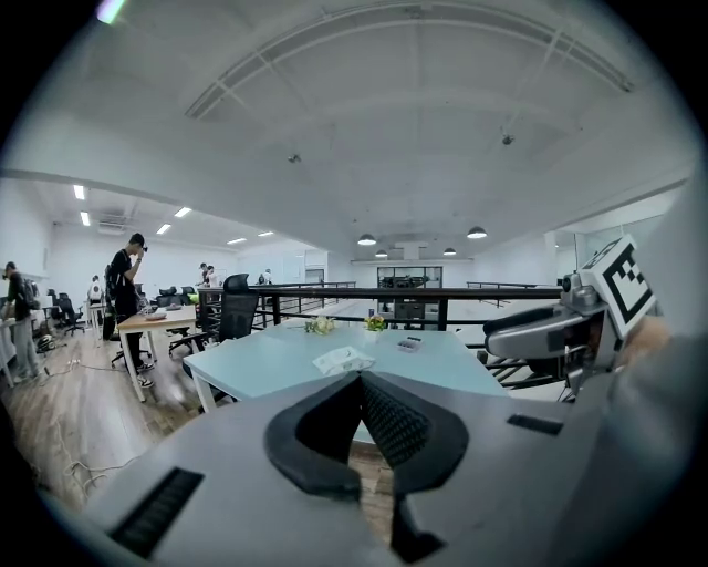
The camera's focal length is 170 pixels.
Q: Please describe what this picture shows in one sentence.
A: The picture shows a wide-angle view from a gripper in a bright, white-walled office, with furniture ahead and people standing on the left.
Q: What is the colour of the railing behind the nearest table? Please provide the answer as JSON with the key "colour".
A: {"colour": "black"}
Q: how far is the pack at (343, 359) from the surface at (385, 312) in real life
Give it in metres. Tell me briefly.
A: Somewhere around 7.48m.
Q: I want to know how far the pack at (343, 359) is from the camera. Give it in metres. Tell me briefly.
A: Estimated at 0.56m.
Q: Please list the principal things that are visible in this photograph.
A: The photograph shows tables, office chairs, several people, a black railing, small potted plants, a white pack, ceiling lamps and gripper devices.
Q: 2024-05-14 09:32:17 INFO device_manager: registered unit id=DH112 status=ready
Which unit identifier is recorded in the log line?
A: The unit identifier recorded in the log line is DH112.
